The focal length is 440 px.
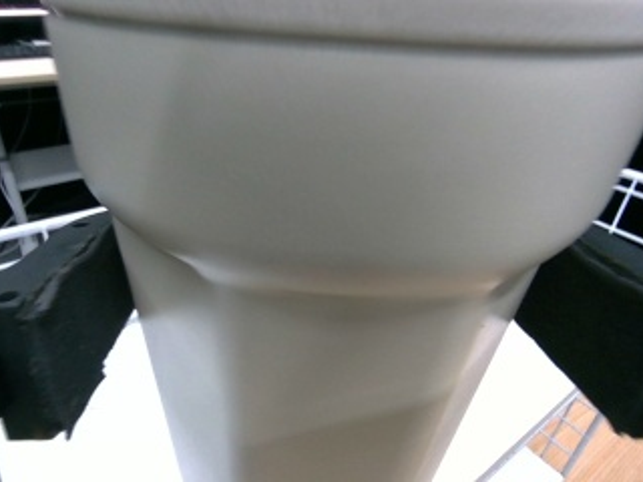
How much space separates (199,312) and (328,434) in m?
0.031

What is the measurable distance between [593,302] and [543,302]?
1.0cm

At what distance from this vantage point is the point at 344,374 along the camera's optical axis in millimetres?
66

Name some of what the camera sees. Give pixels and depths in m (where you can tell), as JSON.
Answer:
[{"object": "cup", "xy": [348, 201], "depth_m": 0.049}, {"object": "white shelf", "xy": [67, 452]}]

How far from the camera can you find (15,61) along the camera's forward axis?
4.040ft

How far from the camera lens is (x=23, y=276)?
0.068 meters

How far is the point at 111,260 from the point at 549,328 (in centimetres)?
8.6

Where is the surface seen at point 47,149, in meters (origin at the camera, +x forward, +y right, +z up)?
(1.562, -1.031, 0.344)

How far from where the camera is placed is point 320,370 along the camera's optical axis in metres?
0.065

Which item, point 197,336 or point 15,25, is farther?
point 15,25

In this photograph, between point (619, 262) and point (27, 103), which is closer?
point (619, 262)

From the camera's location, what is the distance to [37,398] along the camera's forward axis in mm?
66

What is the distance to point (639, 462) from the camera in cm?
38.8

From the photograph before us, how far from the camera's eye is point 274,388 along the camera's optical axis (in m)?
0.067

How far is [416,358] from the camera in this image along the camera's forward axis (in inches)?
2.60

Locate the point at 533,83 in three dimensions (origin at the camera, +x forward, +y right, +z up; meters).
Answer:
(0.045, 0.021, 0.016)

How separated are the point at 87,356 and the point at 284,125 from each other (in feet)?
0.192

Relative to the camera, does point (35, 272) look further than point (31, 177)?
No
